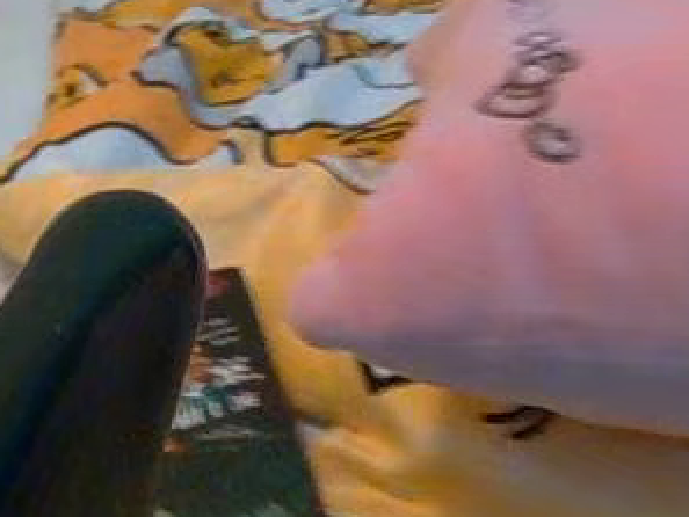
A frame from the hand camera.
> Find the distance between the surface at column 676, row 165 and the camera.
22 cm
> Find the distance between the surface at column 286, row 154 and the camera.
55 cm
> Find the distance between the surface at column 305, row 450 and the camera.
33 cm
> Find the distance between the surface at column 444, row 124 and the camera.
25 cm
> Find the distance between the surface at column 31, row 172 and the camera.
50 cm
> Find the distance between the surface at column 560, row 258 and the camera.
22 cm
